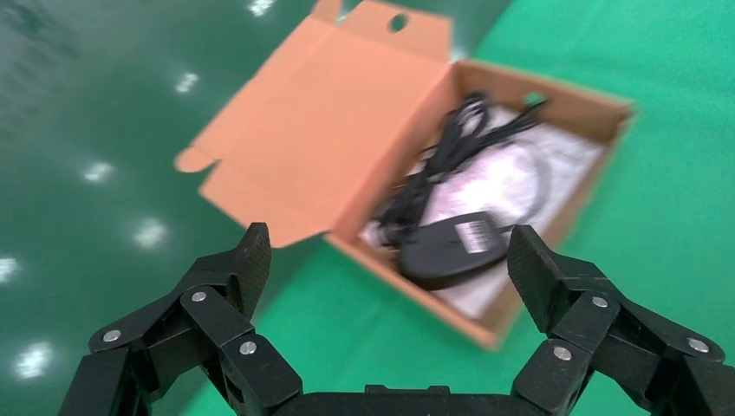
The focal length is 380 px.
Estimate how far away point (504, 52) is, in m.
0.426
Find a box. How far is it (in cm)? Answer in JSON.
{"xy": [432, 299], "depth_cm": 32.5}
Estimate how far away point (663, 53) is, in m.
0.364
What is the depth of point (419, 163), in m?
0.406
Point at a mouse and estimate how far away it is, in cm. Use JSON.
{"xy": [450, 247], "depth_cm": 34.2}
